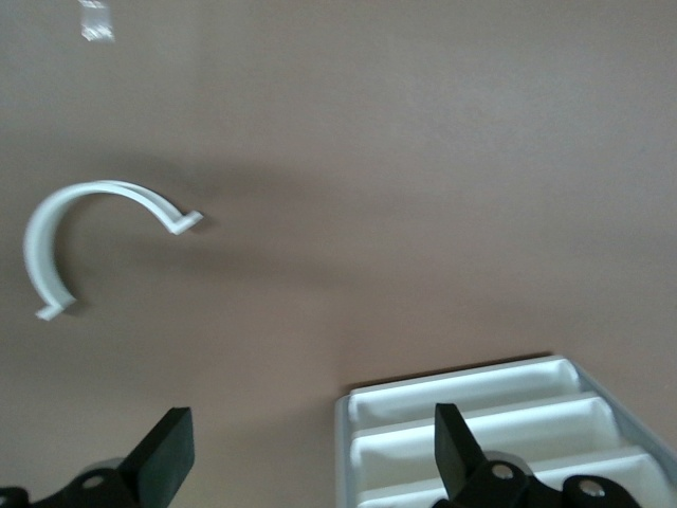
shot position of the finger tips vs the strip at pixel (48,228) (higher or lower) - Lower
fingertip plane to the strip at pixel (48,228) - 25.0 centimetres
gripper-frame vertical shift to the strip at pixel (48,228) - 7.1 centimetres up
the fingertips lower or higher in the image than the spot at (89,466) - Higher
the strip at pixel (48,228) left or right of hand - Left
